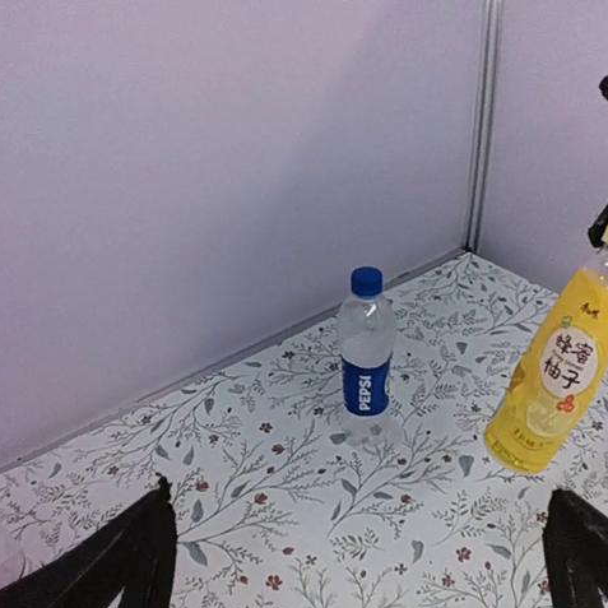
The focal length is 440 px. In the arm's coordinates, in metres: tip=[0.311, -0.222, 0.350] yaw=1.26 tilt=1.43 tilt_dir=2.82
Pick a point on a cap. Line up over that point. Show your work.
Cap: pixel (367, 279)
Where the gripper would land: below the picture
Offset right in the picture ~ 0.011 m
Offset up in the picture ~ 0.300 m
Picture right, in the arm's axes = (cos(yaw), sin(yaw)) = (cos(1.26), sin(1.26)) = (0.306, 0.952)
Picture up, in the arm's axes = (-sin(yaw), cos(yaw)) = (-0.952, 0.306)
Move = offset right * picture right + offset up * picture up = 0.011 * (0.306, 0.952) + 0.300 * (-0.952, 0.306) = (-0.282, 0.102) m
Goal = tip + move = (0.311, -0.222) + (-0.282, 0.102) = (0.029, -0.120) m
Distance to move = sqrt((-0.282)**2 + 0.102**2) = 0.300 m
Lined up to begin with (within 0.02 m)? 0.300 >= 0.02, so no
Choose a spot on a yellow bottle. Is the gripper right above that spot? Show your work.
Yellow bottle: pixel (557, 376)
Where the gripper would land: below the picture
Offset right in the picture ~ 0.151 m
Offset up in the picture ~ 0.168 m
Picture right, in the arm's axes = (cos(yaw), sin(yaw)) = (cos(1.26), sin(1.26)) = (0.306, 0.952)
Picture up, in the arm's axes = (-sin(yaw), cos(yaw)) = (-0.952, 0.306)
Move = offset right * picture right + offset up * picture up = 0.151 * (0.306, 0.952) + 0.168 * (-0.952, 0.306) = (-0.114, 0.195) m
Goal = tip + move = (0.311, -0.222) + (-0.114, 0.195) = (0.197, -0.027) m
Distance to move = sqrt((-0.114)**2 + 0.195**2) = 0.226 m
Lined up (within 0.02 m)? 0.226 >= 0.02, so no
